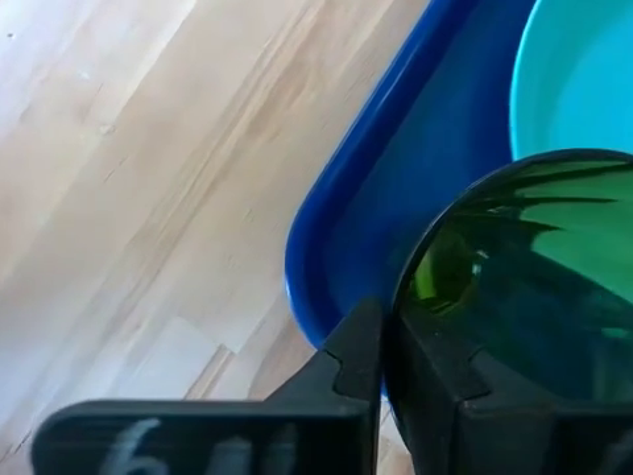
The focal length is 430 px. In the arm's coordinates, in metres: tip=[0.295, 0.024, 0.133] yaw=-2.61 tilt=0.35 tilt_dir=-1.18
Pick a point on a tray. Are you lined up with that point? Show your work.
Tray: at (355, 218)
Where the gripper would land: (357, 272)
Offset right in the picture ≈ -0.001 m
Offset up in the picture ≈ 0.032 m
Picture right, in the arm's axes = (cos(yaw), sin(yaw)) = (cos(-2.61), sin(-2.61)) = (-0.862, -0.507)
Picture up, in the arm's axes = (-sin(yaw), cos(yaw)) = (0.507, -0.862)
Move = offset right · picture right + offset up · picture up = -0.001 · (-0.862, -0.507) + 0.032 · (0.507, -0.862) = (0.017, -0.027) m
Goal = tip + move = (0.295, 0.024) + (0.017, -0.027) = (0.312, -0.003) m
Length of the move = √(0.017² + (-0.027)²) = 0.032 m
Lined up (within 0.02 m)? 0.032 ≥ 0.02, so no
